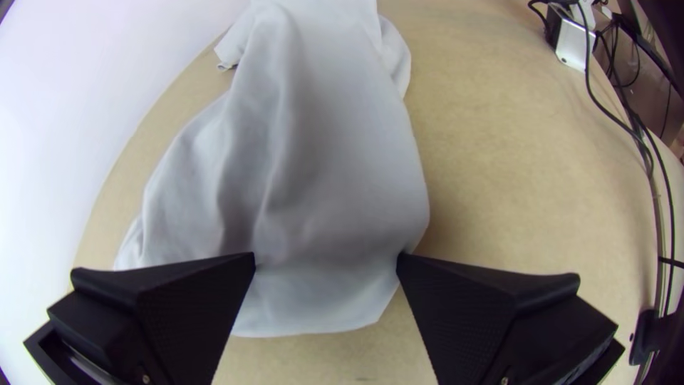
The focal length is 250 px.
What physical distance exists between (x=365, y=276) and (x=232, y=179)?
0.088 meters

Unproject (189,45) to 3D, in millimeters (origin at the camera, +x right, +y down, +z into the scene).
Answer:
(-325, -354, 436)

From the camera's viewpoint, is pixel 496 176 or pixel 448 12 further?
pixel 448 12

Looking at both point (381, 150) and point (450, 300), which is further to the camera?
point (381, 150)

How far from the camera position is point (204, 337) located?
62 mm

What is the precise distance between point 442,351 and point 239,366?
13.1 cm

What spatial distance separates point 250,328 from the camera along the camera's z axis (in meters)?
0.117

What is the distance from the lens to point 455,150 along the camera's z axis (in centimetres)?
15.5

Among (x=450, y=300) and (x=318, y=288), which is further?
(x=318, y=288)

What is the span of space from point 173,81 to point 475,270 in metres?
0.570

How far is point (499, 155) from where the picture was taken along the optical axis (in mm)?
142

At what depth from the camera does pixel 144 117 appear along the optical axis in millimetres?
368

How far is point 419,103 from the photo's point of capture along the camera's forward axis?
0.183 m

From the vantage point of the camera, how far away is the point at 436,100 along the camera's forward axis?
17.9 centimetres

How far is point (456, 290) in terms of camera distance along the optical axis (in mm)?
63

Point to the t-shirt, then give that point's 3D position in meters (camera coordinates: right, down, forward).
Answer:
[328,178], at (0.001, -0.008, 0.121)

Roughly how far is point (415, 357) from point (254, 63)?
20.0cm

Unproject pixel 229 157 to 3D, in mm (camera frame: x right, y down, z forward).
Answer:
(-55, -21, 132)
